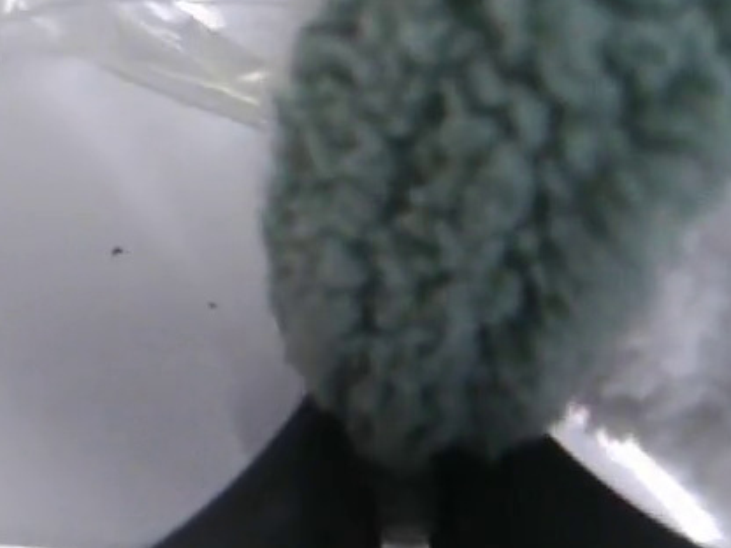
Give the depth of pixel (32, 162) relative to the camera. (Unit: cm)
14.5
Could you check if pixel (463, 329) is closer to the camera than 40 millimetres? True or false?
false
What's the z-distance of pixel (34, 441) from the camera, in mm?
148
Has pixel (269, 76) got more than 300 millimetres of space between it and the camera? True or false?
false
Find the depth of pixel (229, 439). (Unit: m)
0.154
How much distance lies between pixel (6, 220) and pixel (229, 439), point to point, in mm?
53
